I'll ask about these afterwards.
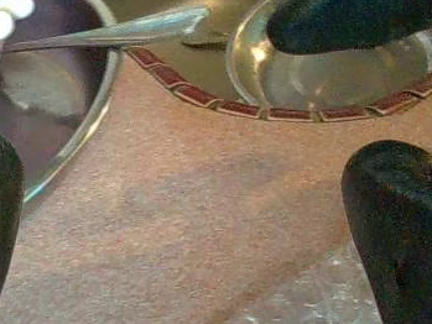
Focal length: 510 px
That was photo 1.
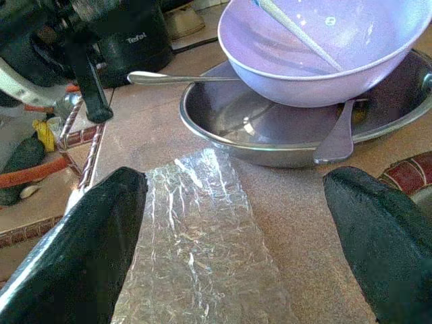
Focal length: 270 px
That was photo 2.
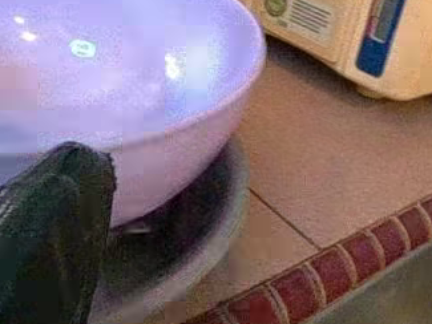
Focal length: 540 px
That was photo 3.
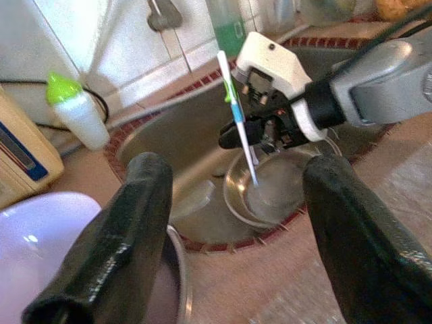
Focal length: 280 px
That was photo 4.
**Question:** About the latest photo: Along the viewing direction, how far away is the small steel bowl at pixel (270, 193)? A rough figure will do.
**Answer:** 0.38 meters.

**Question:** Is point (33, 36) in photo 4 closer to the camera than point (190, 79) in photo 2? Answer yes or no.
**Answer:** No.

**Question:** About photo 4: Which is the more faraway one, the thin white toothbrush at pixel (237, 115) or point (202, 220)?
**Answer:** Point (202, 220).

